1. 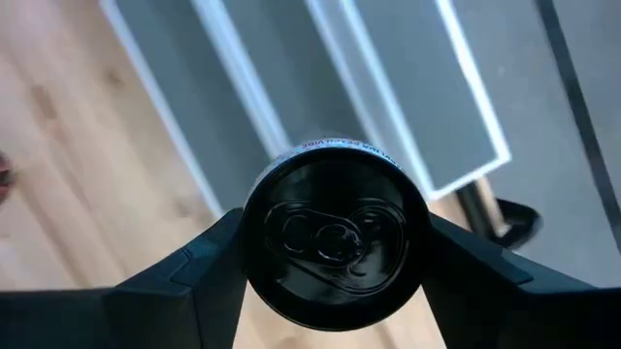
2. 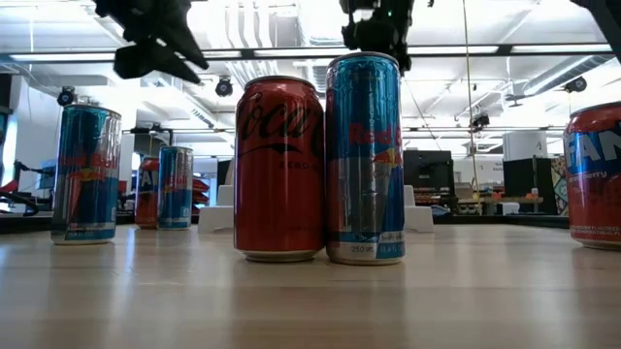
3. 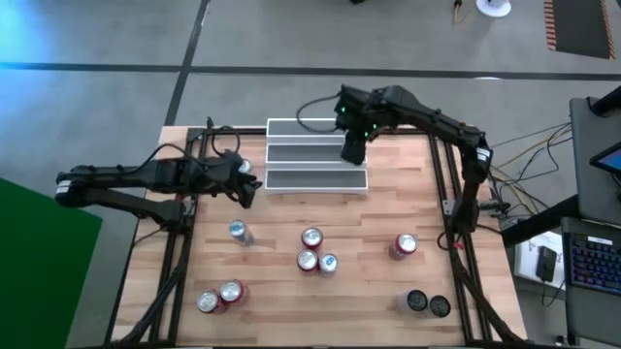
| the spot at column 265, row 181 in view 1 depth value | 9 centimetres |
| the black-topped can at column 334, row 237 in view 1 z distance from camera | 9 centimetres |
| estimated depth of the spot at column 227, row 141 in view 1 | 29 centimetres |
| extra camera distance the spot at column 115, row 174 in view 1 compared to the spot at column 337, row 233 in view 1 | 22 centimetres |
